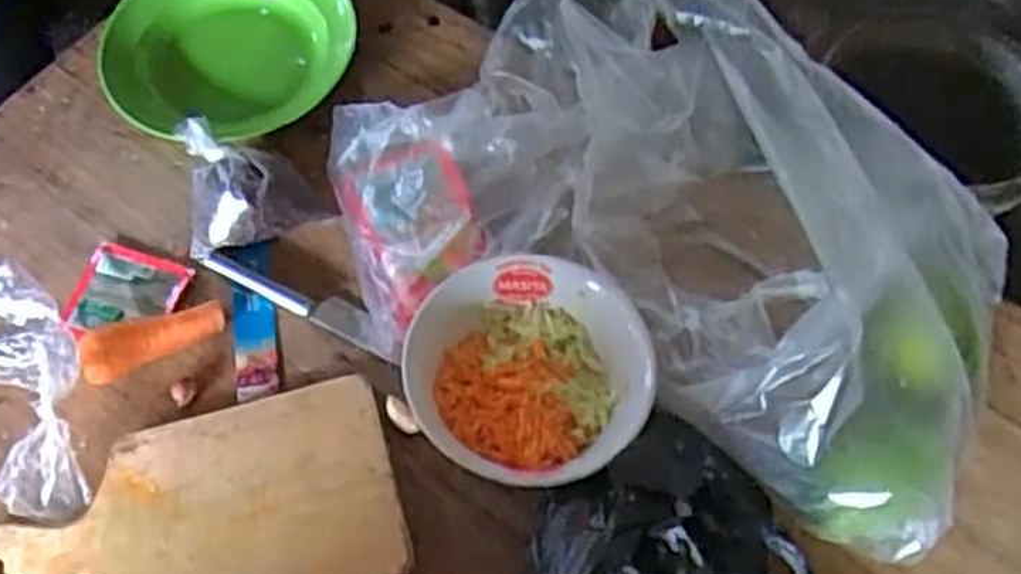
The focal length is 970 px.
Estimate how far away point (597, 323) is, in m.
0.614
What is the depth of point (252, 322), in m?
0.700
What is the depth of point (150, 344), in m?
0.680
